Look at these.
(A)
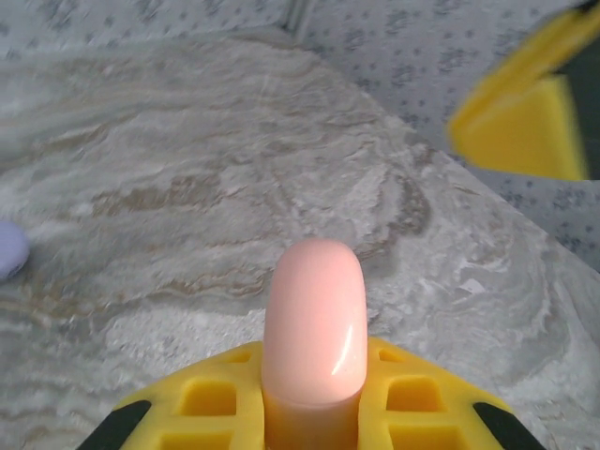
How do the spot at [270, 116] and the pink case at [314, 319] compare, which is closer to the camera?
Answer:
the pink case at [314, 319]
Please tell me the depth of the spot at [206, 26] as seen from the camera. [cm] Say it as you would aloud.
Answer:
fifty-eight centimetres
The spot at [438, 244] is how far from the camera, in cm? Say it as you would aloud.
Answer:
forty-five centimetres
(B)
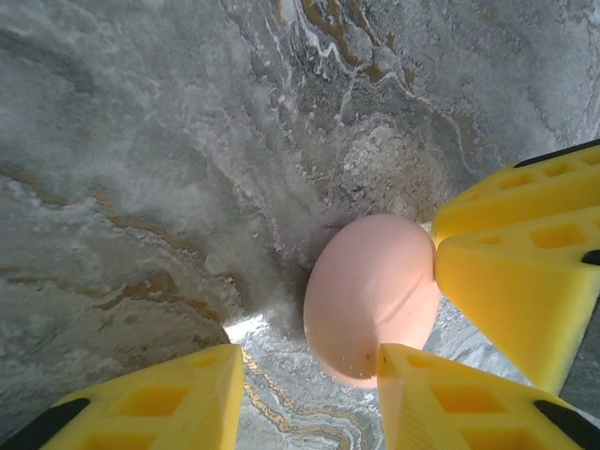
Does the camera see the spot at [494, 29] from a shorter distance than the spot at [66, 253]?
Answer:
no
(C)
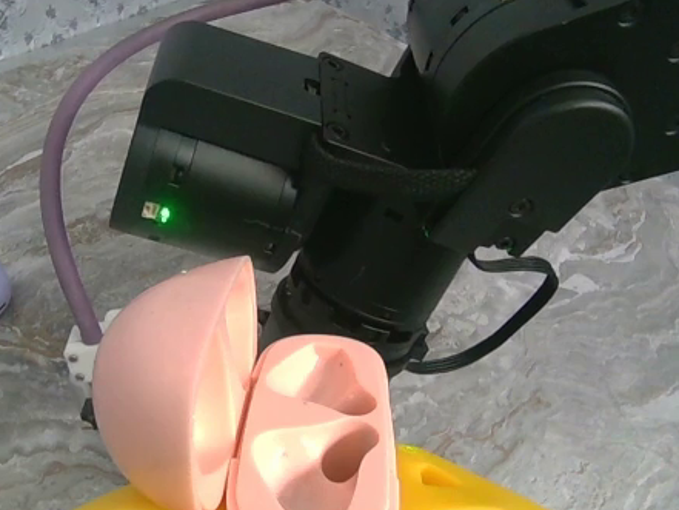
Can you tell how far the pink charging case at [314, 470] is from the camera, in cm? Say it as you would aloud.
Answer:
eight centimetres
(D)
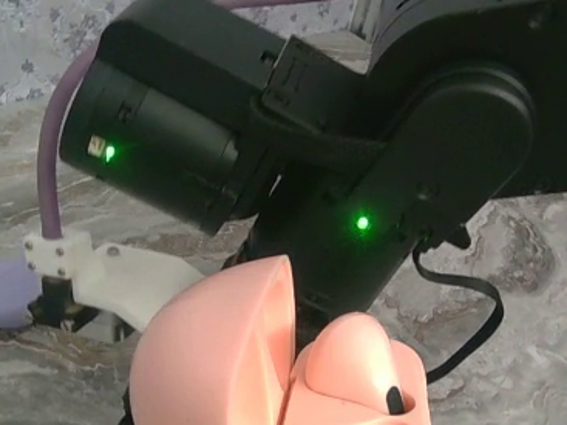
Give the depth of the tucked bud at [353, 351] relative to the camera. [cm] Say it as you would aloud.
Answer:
eight centimetres
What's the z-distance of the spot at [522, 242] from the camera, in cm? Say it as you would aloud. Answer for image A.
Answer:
fifty-two centimetres
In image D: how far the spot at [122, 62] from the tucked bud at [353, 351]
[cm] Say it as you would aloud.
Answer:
fourteen centimetres
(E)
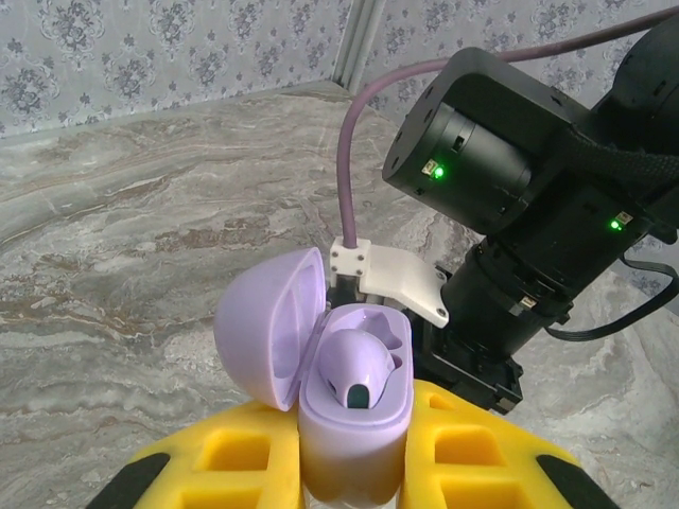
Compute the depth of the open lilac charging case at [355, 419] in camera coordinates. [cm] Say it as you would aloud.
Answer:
seven centimetres
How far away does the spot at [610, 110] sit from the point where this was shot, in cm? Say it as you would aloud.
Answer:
nineteen centimetres
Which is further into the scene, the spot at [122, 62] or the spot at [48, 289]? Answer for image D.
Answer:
the spot at [48, 289]
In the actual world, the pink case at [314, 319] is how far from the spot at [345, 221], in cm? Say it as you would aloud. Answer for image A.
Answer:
thirty-five centimetres
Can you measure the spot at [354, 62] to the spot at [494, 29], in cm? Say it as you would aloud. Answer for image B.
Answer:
seven centimetres
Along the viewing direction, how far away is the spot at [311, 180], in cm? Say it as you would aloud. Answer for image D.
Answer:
twenty centimetres
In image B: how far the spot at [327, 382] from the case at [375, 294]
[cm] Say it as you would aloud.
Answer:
five centimetres
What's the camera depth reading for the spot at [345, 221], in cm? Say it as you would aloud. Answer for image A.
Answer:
forty-one centimetres
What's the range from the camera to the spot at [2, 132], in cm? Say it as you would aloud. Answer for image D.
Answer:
fifty-four centimetres
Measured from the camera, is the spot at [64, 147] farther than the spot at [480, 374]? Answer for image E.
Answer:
yes
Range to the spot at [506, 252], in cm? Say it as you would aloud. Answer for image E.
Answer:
twenty-two centimetres
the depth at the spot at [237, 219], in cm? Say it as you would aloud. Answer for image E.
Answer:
forty-five centimetres
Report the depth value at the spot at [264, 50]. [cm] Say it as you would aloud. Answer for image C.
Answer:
nineteen centimetres
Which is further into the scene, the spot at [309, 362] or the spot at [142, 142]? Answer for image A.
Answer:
the spot at [142, 142]
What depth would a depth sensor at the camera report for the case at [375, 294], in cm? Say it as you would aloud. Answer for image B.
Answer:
nine centimetres
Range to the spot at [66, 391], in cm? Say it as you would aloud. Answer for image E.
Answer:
twenty-eight centimetres
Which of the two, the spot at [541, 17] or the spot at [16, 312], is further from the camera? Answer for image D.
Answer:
the spot at [16, 312]
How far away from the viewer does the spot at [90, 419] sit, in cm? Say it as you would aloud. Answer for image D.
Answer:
thirty-five centimetres
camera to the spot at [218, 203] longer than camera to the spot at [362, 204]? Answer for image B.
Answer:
no
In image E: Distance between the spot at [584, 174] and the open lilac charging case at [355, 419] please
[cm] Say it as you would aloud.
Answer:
seventeen centimetres
